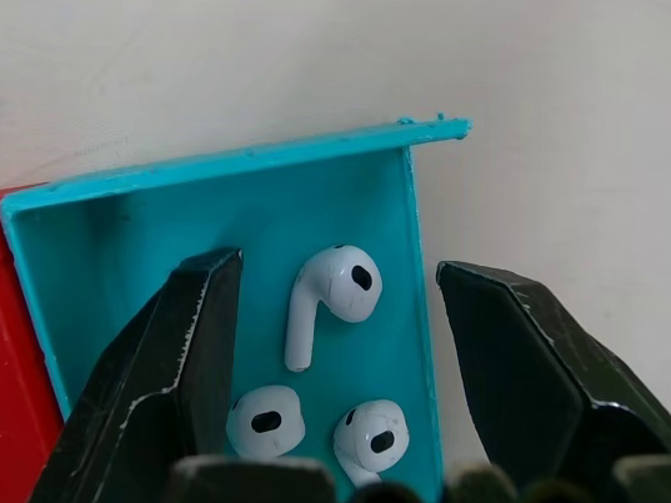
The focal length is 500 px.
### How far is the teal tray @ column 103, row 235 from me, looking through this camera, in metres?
0.101 metres.

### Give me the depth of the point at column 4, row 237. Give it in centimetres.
I'd say 7.6 centimetres.

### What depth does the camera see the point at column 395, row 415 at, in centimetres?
Depth: 12.0 centimetres.

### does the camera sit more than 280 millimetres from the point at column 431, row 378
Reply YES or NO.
NO

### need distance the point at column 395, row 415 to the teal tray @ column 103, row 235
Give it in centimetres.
About 7.8 centimetres apart.

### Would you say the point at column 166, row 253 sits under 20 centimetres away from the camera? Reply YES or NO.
YES

